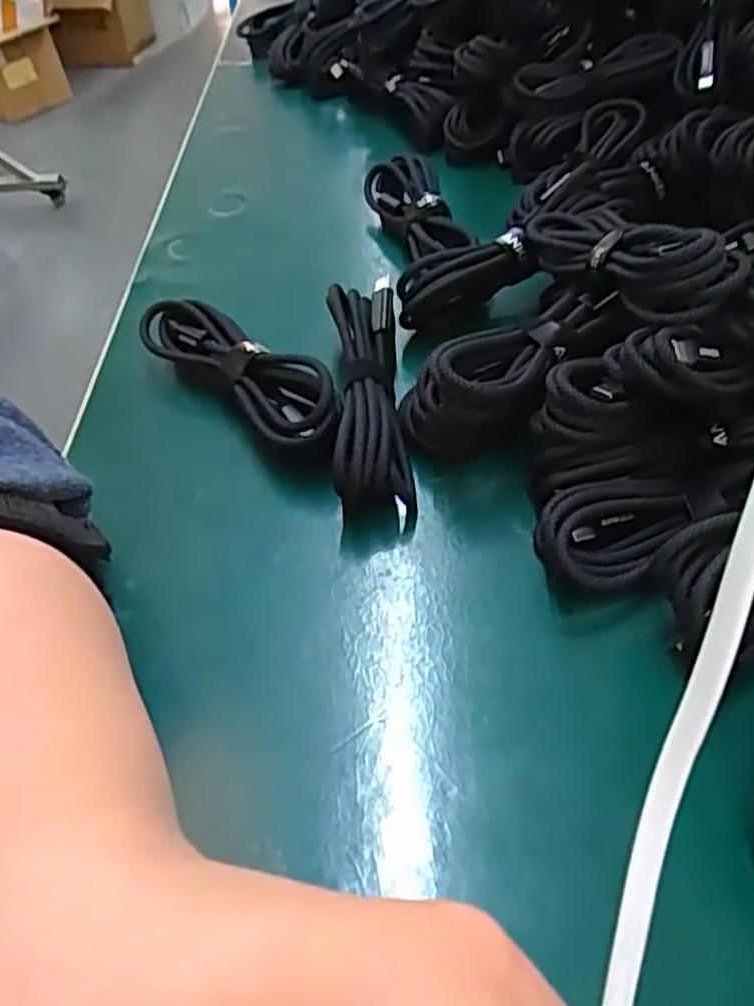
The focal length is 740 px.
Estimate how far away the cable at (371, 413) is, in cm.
28.4
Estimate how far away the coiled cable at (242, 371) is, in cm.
29.8
